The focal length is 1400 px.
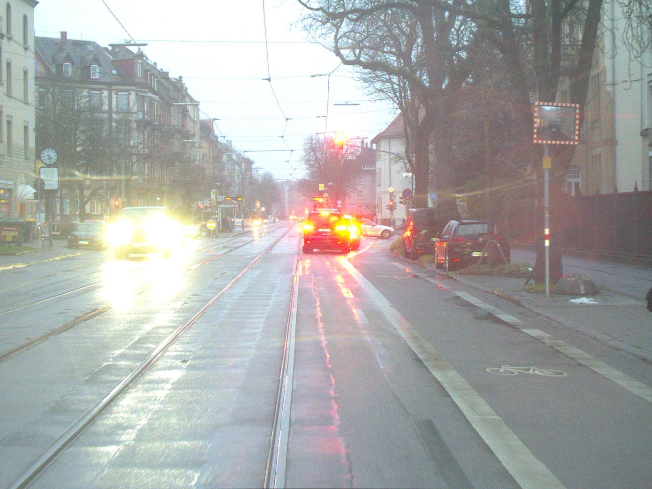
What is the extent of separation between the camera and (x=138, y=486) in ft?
25.9

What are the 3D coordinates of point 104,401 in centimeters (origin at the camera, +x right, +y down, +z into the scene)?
(-182, 128, 1146)

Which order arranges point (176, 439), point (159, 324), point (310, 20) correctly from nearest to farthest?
1. point (176, 439)
2. point (159, 324)
3. point (310, 20)

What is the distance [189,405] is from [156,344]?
5091 mm

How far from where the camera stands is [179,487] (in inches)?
310

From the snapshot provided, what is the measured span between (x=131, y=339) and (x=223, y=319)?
126 inches

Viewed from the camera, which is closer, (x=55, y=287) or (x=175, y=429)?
(x=175, y=429)

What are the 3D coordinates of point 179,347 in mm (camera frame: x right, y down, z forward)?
(-1658, 1164, 15847)

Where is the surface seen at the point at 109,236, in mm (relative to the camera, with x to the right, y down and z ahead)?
(-11318, -411, 72763)

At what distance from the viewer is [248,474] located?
27.4 feet

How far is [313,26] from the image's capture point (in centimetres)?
4664

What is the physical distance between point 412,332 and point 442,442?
27.9 ft

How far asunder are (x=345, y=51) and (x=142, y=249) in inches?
410

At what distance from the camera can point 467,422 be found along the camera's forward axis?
10.5m

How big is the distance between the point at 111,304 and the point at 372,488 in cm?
1602

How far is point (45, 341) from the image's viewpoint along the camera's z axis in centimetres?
1701

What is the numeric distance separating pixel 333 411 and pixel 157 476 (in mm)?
2810

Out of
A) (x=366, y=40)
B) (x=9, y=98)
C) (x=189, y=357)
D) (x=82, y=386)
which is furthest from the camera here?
(x=9, y=98)

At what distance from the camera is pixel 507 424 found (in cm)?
1039

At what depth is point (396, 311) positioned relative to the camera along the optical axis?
2181 cm

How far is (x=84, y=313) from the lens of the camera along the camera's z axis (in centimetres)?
2131

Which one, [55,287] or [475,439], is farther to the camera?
[55,287]

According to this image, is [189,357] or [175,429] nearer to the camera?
[175,429]
